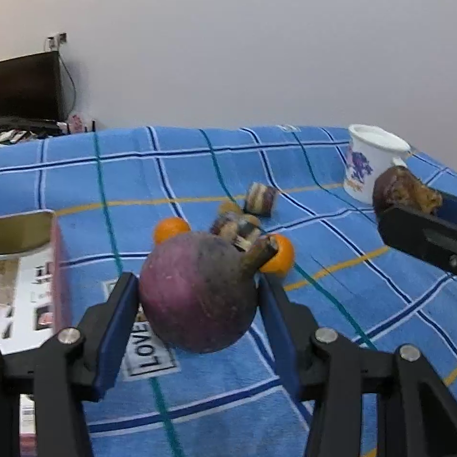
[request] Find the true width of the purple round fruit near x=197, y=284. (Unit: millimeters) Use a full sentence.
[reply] The estimated width of the purple round fruit near x=197, y=284 is 46 millimeters.
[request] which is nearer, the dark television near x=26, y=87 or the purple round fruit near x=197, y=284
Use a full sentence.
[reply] Between the dark television near x=26, y=87 and the purple round fruit near x=197, y=284, the one more in the foreground is the purple round fruit.
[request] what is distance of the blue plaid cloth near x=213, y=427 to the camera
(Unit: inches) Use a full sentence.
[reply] The depth of the blue plaid cloth near x=213, y=427 is 5.2 inches.
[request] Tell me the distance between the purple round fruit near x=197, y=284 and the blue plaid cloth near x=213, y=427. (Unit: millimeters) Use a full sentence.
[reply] A string stretched from the purple round fruit near x=197, y=284 to the blue plaid cloth near x=213, y=427 would measure 107 millimeters.
